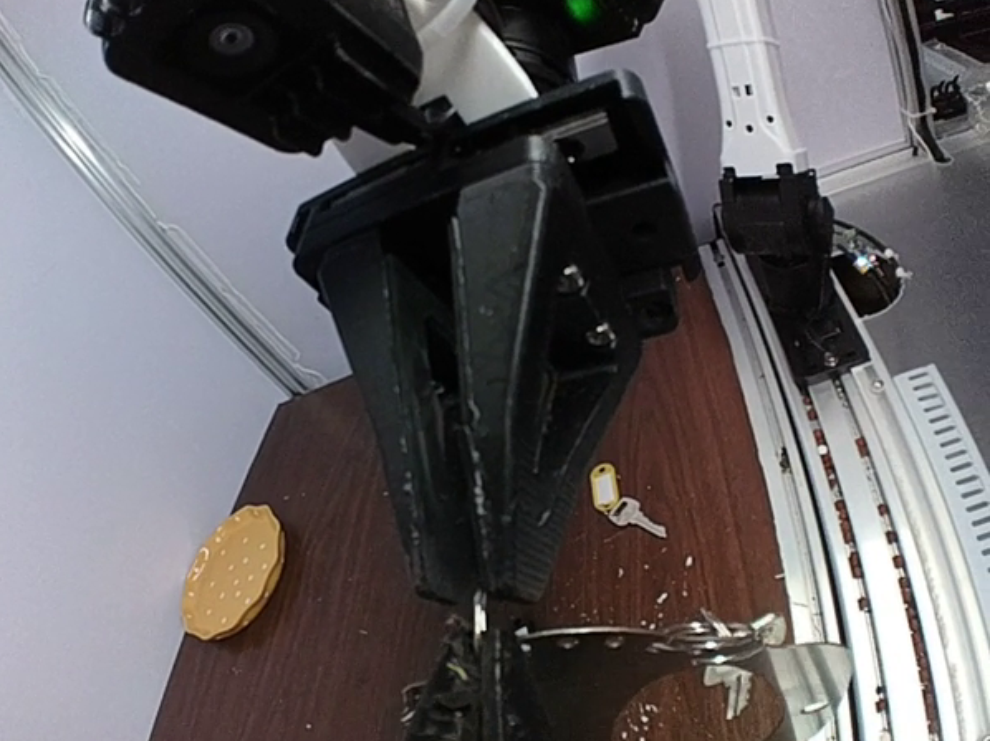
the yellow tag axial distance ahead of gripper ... 0.29 meters
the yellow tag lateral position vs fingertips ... right: 0.11 meters
